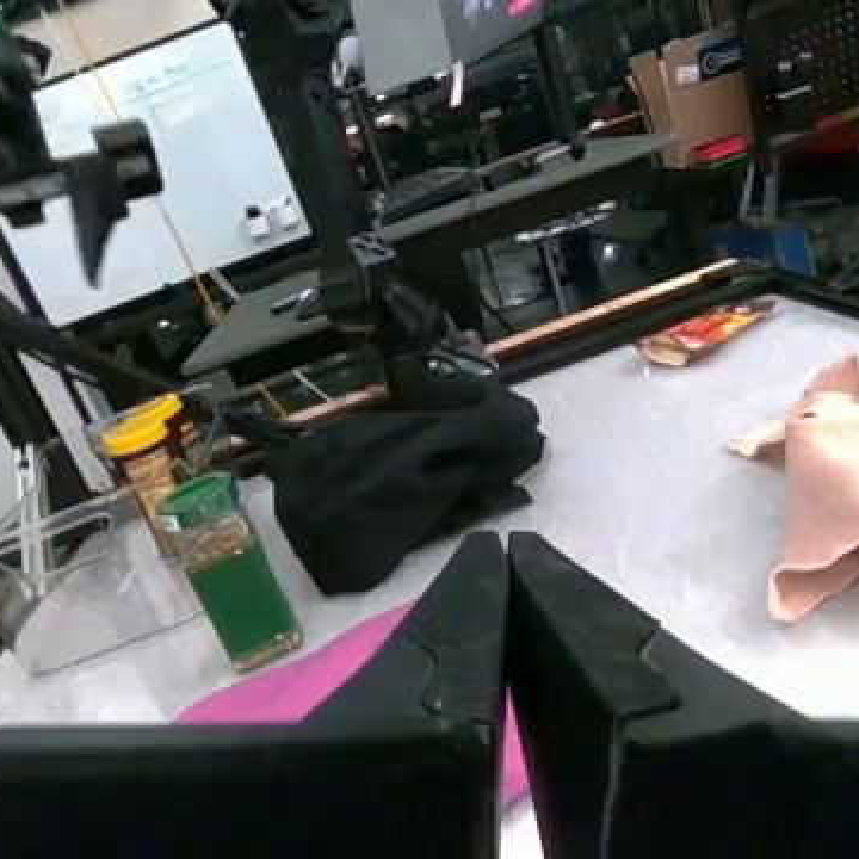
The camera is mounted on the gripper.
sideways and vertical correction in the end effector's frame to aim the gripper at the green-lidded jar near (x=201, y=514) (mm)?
136 millimetres left, 130 millimetres down
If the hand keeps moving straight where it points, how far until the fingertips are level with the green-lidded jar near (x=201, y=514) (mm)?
278 millimetres
